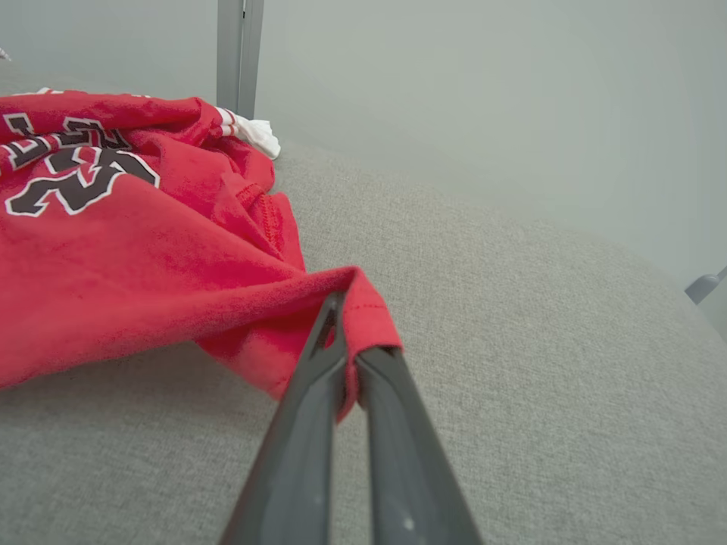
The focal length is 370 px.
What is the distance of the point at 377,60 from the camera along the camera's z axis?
589mm

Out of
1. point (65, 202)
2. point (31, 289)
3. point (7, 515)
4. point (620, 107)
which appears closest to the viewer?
point (7, 515)

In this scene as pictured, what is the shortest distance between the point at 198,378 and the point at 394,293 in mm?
125

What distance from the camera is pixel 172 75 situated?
2.097ft

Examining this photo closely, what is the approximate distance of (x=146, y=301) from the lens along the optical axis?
0.14m

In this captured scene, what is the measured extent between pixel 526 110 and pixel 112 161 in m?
0.60

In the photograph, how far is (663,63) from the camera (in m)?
0.55

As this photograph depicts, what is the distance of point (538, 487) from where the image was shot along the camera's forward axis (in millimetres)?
172

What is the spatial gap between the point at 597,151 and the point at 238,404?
0.70m

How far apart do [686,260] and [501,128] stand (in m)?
0.45

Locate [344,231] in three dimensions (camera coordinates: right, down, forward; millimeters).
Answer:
(-14, -30, 270)

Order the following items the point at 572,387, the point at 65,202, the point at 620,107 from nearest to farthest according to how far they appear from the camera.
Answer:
the point at 65,202
the point at 572,387
the point at 620,107

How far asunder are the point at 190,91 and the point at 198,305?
2.211 feet

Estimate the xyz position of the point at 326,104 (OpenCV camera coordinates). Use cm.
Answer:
(-6.4, -29.2, 64.0)

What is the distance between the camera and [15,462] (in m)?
0.12

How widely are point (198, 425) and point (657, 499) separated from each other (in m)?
0.22

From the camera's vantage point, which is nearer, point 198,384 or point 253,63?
point 198,384

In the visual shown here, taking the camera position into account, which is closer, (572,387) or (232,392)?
(232,392)

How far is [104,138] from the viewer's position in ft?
0.76

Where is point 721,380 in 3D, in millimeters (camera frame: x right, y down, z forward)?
(263, 79, 282)

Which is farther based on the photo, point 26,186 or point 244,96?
point 244,96

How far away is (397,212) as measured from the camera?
0.32 metres

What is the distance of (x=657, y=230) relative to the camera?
0.70 meters
